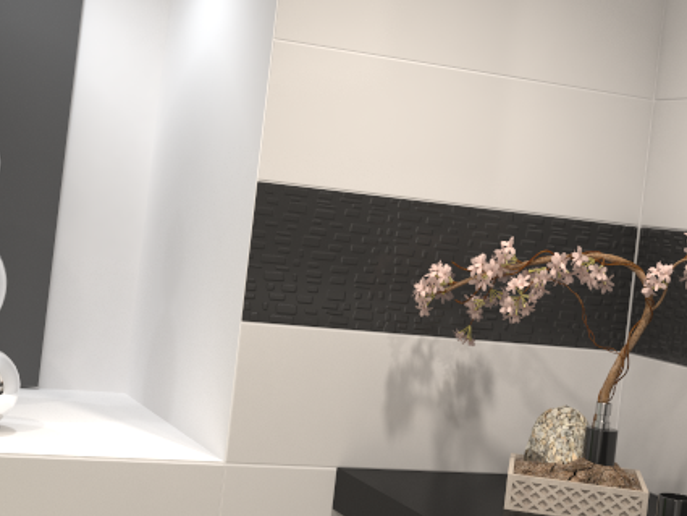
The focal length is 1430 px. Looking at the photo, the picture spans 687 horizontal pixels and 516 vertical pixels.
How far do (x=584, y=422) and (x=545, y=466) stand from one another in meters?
0.13

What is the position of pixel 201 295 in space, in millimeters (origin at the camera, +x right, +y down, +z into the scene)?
(-306, 79, 3091)

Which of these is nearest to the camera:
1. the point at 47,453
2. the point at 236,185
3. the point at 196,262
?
the point at 47,453

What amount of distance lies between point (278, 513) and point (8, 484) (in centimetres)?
54

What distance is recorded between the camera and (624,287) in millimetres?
3154

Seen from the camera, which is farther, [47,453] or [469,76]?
[469,76]

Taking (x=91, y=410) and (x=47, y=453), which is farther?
(x=91, y=410)

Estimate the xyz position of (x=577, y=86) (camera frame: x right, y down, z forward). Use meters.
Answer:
(0.51, -0.37, 3.07)

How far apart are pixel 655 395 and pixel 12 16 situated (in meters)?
1.74

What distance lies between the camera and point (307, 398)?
2.89m

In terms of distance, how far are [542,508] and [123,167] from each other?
1457 millimetres

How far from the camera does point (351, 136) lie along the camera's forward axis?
2886 mm

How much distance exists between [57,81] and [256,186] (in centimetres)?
88

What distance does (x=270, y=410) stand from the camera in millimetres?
2866

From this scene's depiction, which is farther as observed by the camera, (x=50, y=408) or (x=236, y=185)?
(x=50, y=408)

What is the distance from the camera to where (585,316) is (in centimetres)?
285

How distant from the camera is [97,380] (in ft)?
11.8

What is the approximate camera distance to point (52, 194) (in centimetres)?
349

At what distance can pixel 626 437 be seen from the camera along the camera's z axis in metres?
3.14

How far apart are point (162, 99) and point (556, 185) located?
1060 millimetres

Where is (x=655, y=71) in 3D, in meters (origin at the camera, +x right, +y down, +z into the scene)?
(0.69, -0.41, 3.15)

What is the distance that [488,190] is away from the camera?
3012mm

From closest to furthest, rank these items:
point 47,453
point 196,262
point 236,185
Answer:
point 47,453 < point 236,185 < point 196,262
